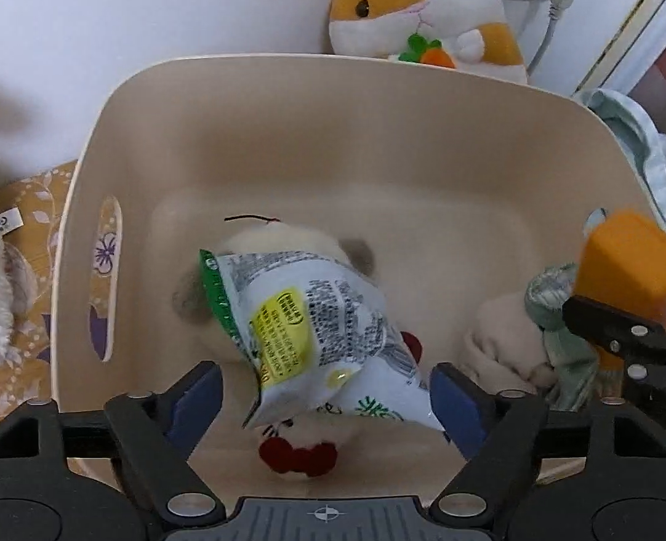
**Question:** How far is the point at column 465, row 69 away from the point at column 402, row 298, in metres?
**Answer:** 0.151

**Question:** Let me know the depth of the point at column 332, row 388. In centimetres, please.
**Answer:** 18.0

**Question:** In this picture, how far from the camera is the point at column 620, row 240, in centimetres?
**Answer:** 18.1

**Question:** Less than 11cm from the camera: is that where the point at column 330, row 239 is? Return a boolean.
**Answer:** False

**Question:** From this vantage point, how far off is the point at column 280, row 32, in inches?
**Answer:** 11.8

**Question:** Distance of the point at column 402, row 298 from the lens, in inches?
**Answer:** 11.7

